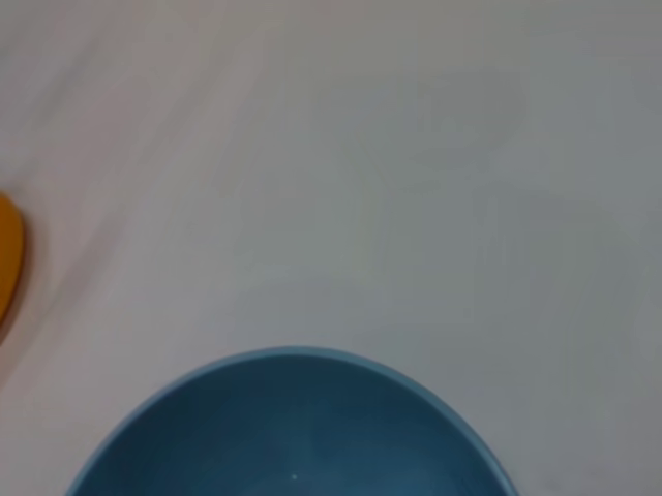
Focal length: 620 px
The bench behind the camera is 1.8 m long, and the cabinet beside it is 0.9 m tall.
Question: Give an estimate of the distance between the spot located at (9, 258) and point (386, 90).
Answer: 219 mm

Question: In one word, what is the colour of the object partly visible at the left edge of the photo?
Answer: Orange

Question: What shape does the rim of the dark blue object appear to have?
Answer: The rim appears to be circular.

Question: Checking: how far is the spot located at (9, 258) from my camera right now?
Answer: 333 mm

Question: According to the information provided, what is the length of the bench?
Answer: The bench is 1.8 m long.

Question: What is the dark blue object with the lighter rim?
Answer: It is a bowl.

